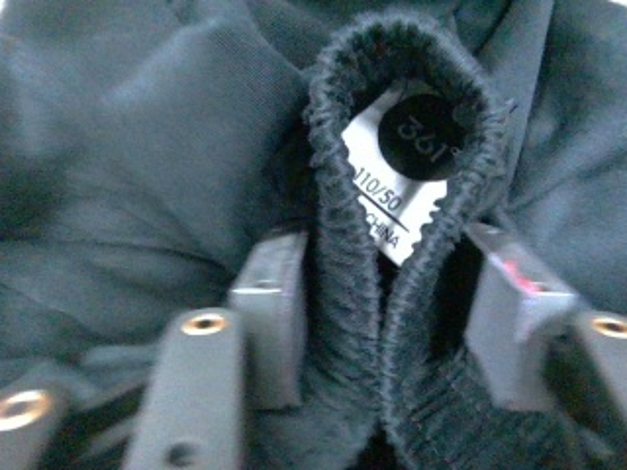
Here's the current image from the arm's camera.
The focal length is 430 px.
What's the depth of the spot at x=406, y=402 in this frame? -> Around 86 millimeters.
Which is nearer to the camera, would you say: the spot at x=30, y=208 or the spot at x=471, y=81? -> The spot at x=471, y=81.
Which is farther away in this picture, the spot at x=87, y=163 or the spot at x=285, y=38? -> The spot at x=285, y=38.
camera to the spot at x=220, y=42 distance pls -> Around 96 millimeters.
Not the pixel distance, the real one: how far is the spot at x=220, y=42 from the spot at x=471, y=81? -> Around 55 millimeters.
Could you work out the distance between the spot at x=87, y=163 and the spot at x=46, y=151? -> Around 11 millimeters.
